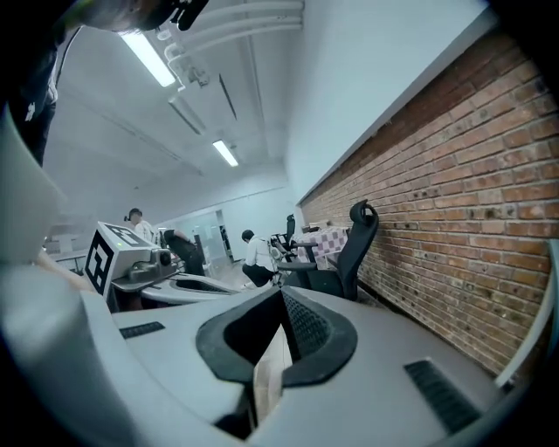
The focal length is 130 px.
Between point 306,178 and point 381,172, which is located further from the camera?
point 306,178

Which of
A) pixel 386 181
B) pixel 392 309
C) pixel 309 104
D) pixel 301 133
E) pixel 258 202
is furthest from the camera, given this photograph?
pixel 258 202

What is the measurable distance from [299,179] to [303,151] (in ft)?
2.72

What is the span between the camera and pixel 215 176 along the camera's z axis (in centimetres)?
405.0

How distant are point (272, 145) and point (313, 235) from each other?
2946 mm

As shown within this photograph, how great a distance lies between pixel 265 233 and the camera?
163.96 inches

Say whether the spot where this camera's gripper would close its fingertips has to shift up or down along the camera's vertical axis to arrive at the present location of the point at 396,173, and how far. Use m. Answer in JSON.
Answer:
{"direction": "up", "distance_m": 0.360}

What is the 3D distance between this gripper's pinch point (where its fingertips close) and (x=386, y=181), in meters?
1.03

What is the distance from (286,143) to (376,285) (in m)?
3.35

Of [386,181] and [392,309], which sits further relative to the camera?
[392,309]

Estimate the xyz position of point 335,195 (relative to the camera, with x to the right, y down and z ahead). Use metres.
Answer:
(0.681, -0.331, 1.598)

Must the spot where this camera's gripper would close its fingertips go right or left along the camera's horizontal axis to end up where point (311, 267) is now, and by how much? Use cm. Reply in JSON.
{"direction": "right", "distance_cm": 17.3}

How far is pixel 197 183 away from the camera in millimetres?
4016

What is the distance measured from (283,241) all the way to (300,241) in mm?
1797

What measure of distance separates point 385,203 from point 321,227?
1161mm

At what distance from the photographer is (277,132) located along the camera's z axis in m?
2.79

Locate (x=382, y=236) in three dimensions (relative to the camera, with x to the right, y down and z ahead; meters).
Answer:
(0.812, 0.117, 0.922)

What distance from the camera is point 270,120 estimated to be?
2.33 meters

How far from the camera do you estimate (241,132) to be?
102.51 inches

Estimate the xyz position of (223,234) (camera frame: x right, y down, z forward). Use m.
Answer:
(-2.034, 0.432, 4.273)

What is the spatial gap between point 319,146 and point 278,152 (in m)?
2.79

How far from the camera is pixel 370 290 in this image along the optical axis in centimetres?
116.2

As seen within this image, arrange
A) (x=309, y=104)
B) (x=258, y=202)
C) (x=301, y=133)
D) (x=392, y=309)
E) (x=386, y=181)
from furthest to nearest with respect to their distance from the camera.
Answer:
(x=258, y=202) > (x=301, y=133) > (x=309, y=104) > (x=392, y=309) > (x=386, y=181)

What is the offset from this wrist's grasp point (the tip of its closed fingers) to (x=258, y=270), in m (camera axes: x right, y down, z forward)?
(-0.355, 0.666, 1.761)

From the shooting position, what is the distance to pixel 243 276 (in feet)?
9.26

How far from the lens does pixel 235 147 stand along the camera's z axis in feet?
8.99

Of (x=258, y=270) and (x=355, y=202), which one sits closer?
(x=355, y=202)
